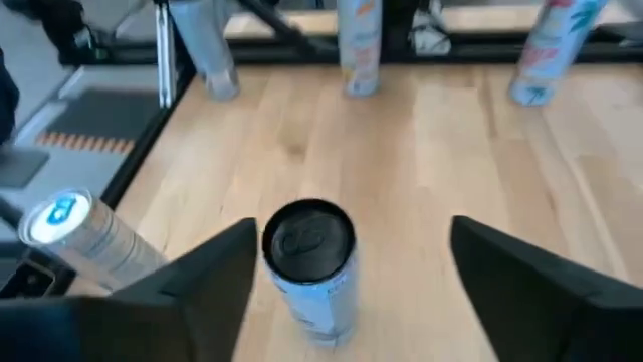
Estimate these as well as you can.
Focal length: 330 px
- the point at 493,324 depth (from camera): 85 mm
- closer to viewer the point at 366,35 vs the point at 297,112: The point at 366,35
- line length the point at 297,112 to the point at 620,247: 411 mm
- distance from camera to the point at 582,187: 367 mm
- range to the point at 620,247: 321 mm
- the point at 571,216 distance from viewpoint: 346 mm
